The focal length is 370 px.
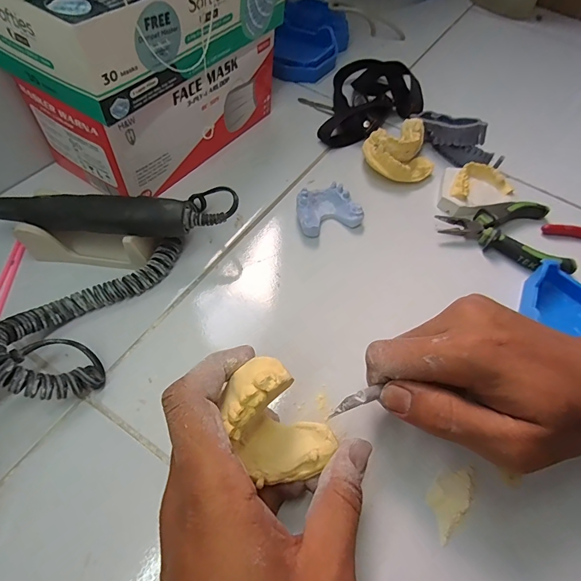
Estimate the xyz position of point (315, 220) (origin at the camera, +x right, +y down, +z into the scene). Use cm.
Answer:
(2.1, -6.0, 31.8)

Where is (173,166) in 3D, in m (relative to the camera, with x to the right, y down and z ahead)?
(-0.106, -0.112, 0.335)

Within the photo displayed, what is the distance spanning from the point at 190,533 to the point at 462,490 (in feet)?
0.535

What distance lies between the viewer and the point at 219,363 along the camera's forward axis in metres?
0.186

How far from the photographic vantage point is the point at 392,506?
0.220 metres

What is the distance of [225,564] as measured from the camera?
13.8cm

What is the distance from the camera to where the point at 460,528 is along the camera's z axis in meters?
0.213

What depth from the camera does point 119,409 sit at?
0.236 m

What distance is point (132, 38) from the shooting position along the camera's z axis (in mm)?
226

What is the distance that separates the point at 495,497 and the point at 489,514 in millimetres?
11

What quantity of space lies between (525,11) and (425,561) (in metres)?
0.803

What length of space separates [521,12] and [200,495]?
2.748ft

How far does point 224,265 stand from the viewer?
0.994 feet

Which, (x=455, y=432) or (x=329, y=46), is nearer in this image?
(x=455, y=432)

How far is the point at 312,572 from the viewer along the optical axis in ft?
0.485

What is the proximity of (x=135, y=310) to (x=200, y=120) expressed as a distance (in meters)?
0.173

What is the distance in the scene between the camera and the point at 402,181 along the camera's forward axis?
0.362 m

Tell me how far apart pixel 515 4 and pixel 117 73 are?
2.292 ft

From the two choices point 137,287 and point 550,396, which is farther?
point 137,287

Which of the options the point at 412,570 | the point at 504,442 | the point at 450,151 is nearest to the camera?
the point at 504,442

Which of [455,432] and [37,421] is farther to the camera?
[37,421]

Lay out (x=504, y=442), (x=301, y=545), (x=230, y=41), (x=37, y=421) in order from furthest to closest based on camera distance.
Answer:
(x=230, y=41) → (x=37, y=421) → (x=504, y=442) → (x=301, y=545)

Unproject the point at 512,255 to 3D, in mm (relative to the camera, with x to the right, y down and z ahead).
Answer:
(195, -30, 325)
